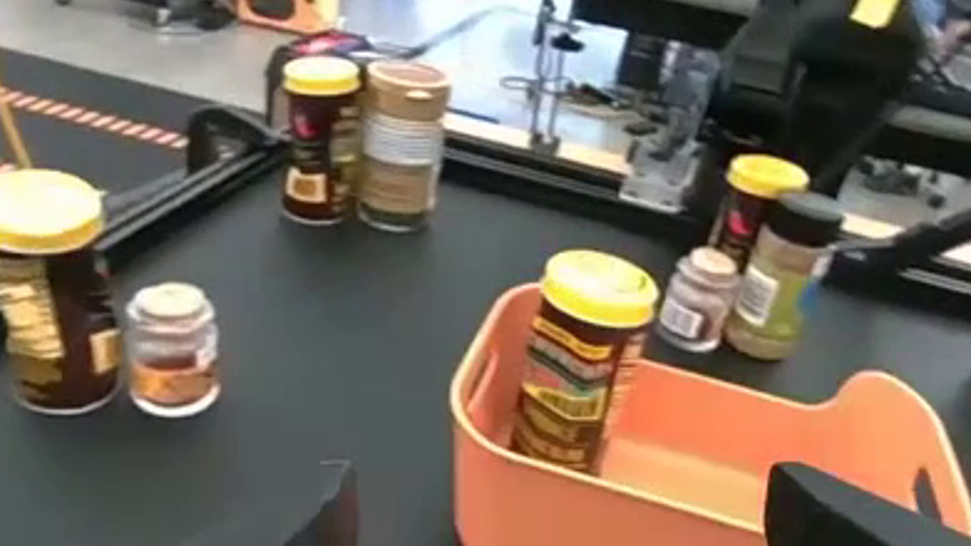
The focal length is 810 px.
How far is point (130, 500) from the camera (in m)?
0.349
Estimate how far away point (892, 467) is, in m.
0.367
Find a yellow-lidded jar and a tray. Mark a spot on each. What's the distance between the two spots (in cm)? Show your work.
Yellow-lidded jar: at (597, 289), depth ~ 33.9 cm
Tray: at (636, 539), depth ~ 29.5 cm
Offset in the image plane ~ 9.7 cm
Depth offset = 33.9 - 29.5 = 4.4 cm
Straight-line distance = sqrt(offset in the image plane**2 + depth offset**2) = sqrt(9.7**2 + 4.4**2) = 10.7 cm
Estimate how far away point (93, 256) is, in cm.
35.6
